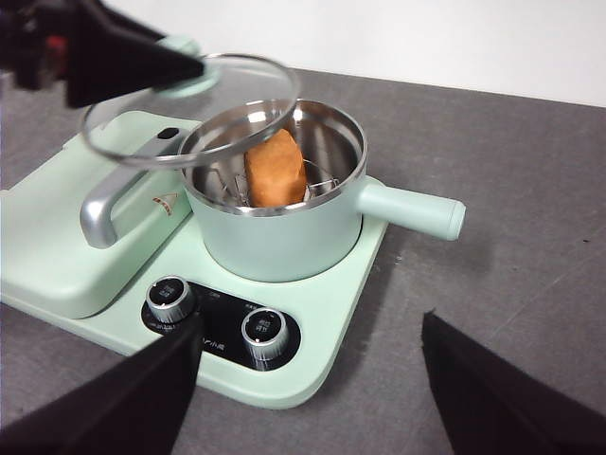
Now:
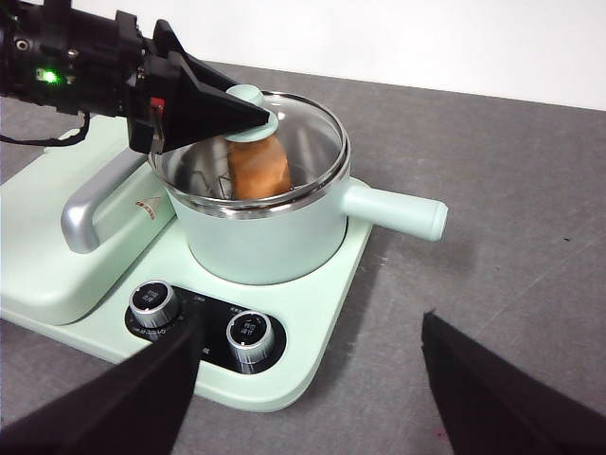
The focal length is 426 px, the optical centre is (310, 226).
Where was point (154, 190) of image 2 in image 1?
[171, 186]
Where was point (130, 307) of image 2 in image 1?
[146, 302]
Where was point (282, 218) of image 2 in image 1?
[297, 216]
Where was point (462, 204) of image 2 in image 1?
[479, 203]
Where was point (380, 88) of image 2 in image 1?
[396, 86]
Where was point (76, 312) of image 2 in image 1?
[93, 306]
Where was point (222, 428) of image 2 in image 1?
[236, 424]
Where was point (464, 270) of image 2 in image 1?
[480, 271]
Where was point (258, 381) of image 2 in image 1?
[271, 378]
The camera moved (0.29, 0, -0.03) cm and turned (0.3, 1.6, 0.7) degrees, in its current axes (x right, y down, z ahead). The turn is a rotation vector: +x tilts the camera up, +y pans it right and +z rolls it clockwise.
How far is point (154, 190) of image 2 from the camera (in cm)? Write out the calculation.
In image 1: (171, 186)
Lens distortion: small
Without the rotation = (171, 186) rotated by (-0.3, -1.6, -0.7) degrees = (157, 190)
Parallax in x = 157 − 154 = 3 px, too small to triangulate
Estimated depth ≈ 40.4 cm
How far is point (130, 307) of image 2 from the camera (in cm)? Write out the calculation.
In image 1: (146, 302)
Lens distortion: small
Without the rotation = (146, 302) rotated by (-0.3, -1.6, -0.7) degrees = (133, 307)
Parallax in x = 133 − 130 = 3 px, too small to triangulate
Estimated depth ≈ 34.7 cm
